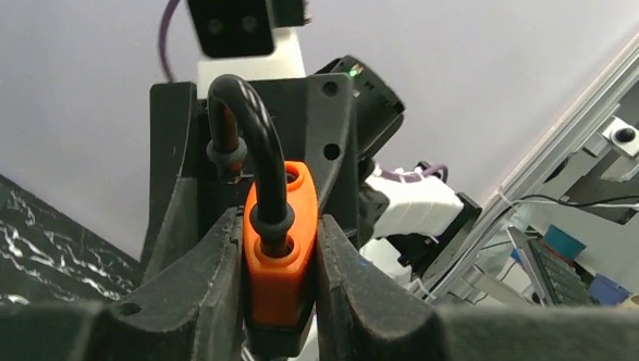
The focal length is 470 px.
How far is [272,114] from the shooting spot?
0.760 ft

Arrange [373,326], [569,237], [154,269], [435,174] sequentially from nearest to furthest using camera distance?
[373,326], [154,269], [435,174], [569,237]

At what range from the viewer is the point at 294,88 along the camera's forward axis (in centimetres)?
23.1

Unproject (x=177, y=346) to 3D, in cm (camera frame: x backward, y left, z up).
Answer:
(-5.4, 1.7, -1.9)

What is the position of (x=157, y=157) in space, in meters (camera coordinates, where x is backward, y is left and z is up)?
(-0.212, 0.075, 0.011)

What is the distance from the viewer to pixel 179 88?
8.91 inches

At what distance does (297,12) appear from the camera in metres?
0.24

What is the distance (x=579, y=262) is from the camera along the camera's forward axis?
3015 mm

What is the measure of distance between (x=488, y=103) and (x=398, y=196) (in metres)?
0.41

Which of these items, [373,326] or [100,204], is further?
[100,204]

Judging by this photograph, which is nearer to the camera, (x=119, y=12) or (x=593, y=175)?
(x=119, y=12)

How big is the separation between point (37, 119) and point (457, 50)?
0.67 m

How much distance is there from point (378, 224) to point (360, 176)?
0.09 m

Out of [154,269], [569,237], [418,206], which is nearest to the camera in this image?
[154,269]

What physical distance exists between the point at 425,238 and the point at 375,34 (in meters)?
0.32

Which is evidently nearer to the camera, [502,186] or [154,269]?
[154,269]

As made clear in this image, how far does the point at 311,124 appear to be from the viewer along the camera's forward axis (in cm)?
21.5

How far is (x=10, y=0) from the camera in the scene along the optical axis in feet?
2.17

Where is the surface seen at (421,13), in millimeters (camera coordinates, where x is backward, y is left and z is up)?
(-703, -151, 249)

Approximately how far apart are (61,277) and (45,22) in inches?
15.04

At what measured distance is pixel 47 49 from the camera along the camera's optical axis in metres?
0.69

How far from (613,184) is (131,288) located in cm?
74.6

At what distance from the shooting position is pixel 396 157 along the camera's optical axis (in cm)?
77.8
